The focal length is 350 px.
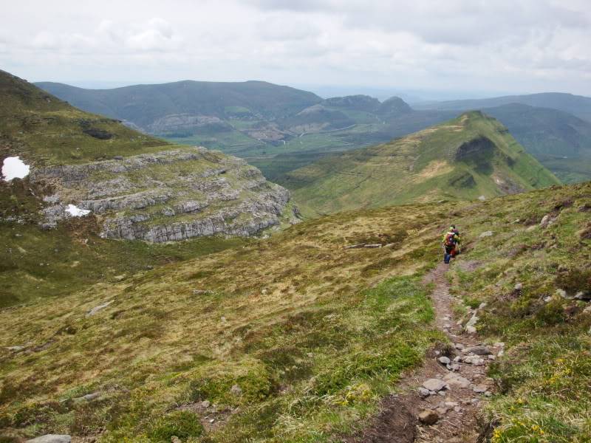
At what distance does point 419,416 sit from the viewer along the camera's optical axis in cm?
1158

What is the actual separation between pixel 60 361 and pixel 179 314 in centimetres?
1426

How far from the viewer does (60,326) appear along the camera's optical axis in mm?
62938

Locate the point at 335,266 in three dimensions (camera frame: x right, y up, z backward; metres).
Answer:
(6.19, -7.12, -54.19)

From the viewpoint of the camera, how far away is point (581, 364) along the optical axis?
37.8 feet

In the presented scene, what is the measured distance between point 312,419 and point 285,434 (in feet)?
3.58

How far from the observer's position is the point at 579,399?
9.85 meters

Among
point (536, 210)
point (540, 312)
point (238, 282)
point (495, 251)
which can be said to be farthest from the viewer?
point (238, 282)

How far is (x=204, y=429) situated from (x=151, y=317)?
3842cm

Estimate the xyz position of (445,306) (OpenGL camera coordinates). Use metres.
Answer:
(11.13, -6.26, -25.59)

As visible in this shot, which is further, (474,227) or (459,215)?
(459,215)

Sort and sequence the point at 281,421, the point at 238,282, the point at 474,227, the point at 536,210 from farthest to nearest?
1. the point at 238,282
2. the point at 474,227
3. the point at 536,210
4. the point at 281,421

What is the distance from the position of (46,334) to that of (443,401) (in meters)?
70.1

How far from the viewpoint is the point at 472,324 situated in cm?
2027

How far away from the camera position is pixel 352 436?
1050 centimetres

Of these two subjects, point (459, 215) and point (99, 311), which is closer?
point (99, 311)

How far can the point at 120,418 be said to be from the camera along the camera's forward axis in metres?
18.4

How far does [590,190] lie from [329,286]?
1263 inches

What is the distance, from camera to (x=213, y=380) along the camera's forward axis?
792 inches

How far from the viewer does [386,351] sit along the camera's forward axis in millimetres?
17125

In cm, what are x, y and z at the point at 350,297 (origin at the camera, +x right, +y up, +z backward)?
(533, -740, -3347)

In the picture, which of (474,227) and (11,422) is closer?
(11,422)

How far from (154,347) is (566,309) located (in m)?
36.1
